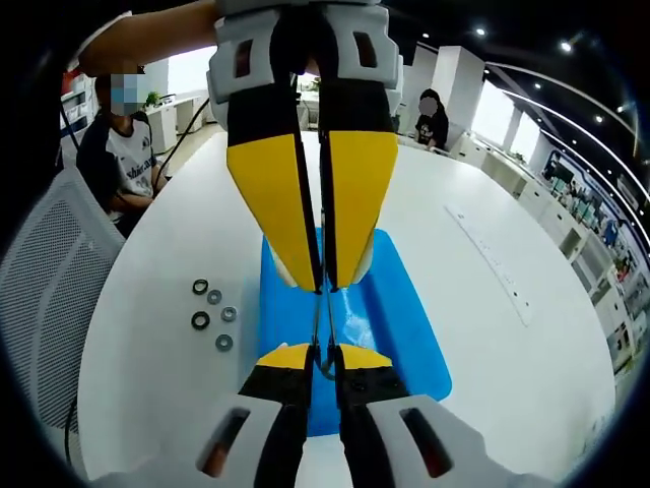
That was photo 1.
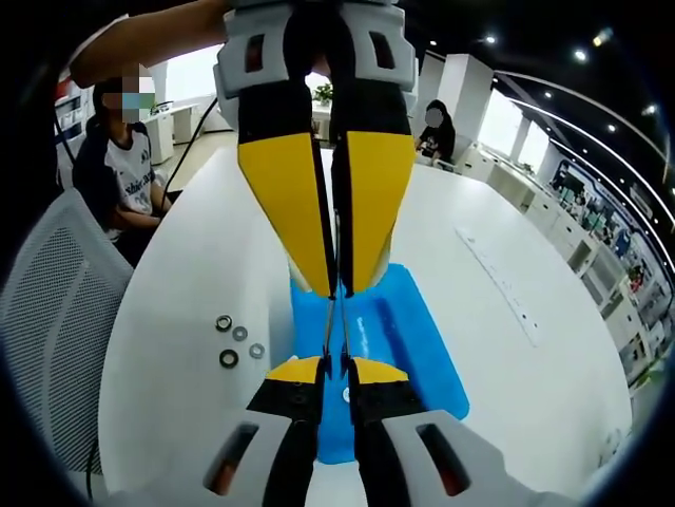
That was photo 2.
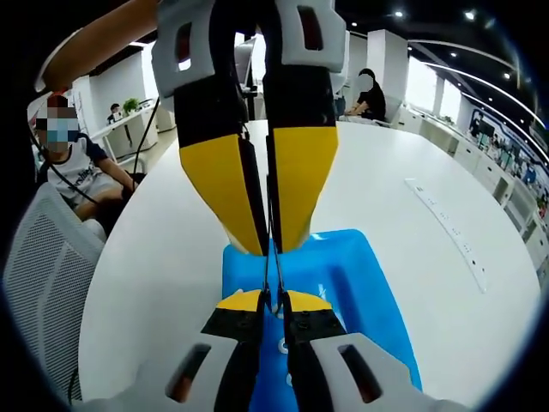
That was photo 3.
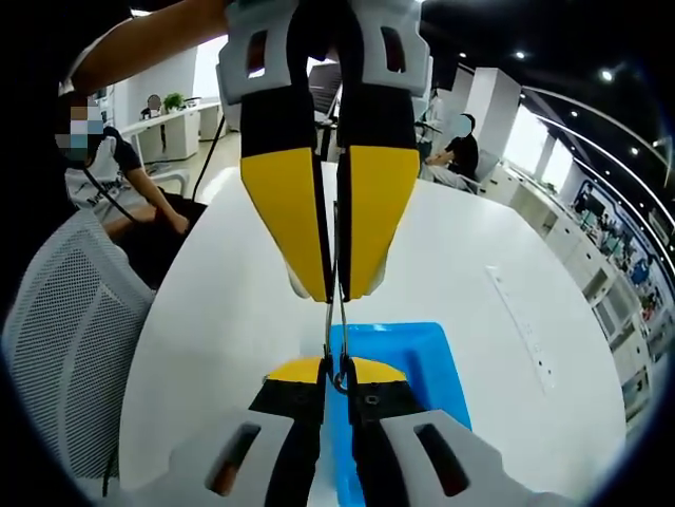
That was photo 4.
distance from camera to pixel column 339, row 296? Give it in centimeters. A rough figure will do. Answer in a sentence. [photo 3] Relative to the camera, pixel column 339, row 296 sits at a depth of 15 cm.
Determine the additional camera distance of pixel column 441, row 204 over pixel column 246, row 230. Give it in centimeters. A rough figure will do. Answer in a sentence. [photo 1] The front-to-back separation from pixel column 246, row 230 back to pixel column 441, row 204 is 14 cm.
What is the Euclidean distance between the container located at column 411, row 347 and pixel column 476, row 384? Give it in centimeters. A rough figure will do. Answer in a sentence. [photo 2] The distance from the container located at column 411, row 347 to pixel column 476, row 384 is 10 cm.
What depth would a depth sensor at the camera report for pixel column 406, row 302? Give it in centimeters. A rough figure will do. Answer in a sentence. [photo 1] In camera coordinates, pixel column 406, row 302 has a depth of 17 cm.
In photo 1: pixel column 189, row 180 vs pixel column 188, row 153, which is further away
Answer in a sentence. In terms of distance to the camera, between pixel column 189, row 180 and pixel column 188, row 153 the larger belongs to pixel column 188, row 153.
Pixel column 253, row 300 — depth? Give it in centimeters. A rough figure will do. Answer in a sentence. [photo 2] Measured from the camera, pixel column 253, row 300 is 23 cm away.
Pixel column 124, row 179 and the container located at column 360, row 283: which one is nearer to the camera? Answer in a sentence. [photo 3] Checking pixel column 124, row 179 against the container located at column 360, row 283, the one with less depth is the container located at column 360, row 283.
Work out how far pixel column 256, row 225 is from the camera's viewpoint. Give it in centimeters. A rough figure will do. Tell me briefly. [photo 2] Pixel column 256, row 225 sits 32 cm from the camera.
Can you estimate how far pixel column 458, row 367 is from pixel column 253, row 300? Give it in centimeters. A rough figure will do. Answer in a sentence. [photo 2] Measured point to point, pixel column 253, row 300 and pixel column 458, row 367 are 24 cm apart.
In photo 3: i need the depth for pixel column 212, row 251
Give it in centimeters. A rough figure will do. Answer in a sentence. Looking through the camera, pixel column 212, row 251 is about 20 cm away.
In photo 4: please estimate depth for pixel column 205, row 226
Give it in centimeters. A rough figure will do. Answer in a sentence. Seen from the camera, pixel column 205, row 226 lies at a depth of 34 cm.
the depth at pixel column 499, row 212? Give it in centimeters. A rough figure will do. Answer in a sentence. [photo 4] From the look of it, pixel column 499, row 212 is 71 cm from the camera.
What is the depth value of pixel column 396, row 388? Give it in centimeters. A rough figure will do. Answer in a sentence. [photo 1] The distance from the camera to pixel column 396, row 388 is 6 cm.
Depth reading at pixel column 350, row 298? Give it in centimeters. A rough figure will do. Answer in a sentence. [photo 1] Measured from the camera, pixel column 350, row 298 is 21 cm away.
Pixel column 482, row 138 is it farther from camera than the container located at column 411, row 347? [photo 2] Yes
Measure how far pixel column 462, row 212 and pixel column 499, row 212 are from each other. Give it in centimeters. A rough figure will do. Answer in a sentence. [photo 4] Pixel column 462, row 212 and pixel column 499, row 212 sit about 28 cm from each other.
